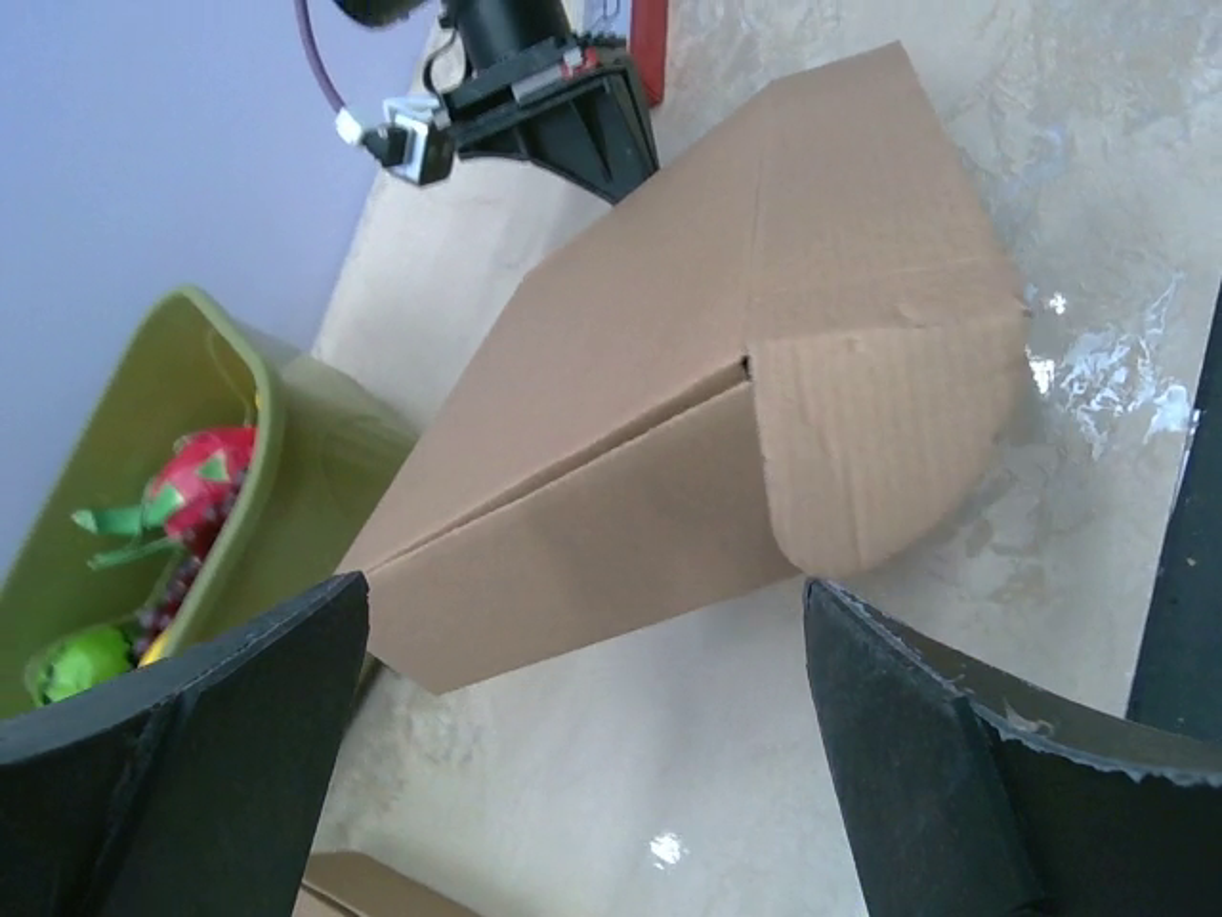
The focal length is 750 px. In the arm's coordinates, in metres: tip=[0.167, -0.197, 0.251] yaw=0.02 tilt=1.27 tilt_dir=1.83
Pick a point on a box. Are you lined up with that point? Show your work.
Box: at (760, 377)
Going straight down, the gripper lands at: (922, 670)
Error right in the image: about 0.032 m (measured in the arm's xy plane; from this camera angle, the point appears left of the landing spot)
Error up in the image: about 0.045 m
Image right, in the arm's axes = (cos(yaw), sin(yaw)) = (cos(0.02), sin(0.02)) = (1.000, 0.020)
Image up, in the arm's axes = (-sin(yaw), cos(yaw)) = (-0.020, 1.000)
Move = error right * image right + error up * image up = 0.032 * (1.000, 0.020) + 0.045 * (-0.020, 1.000) = (0.031, 0.046) m
Goal = tip + move = (0.167, -0.197) + (0.031, 0.046) = (0.198, -0.151) m
Distance to move = sqrt(0.031^2 + 0.046^2) = 0.055 m
Lined up (within 0.02 m)? 0.055 >= 0.02, so no
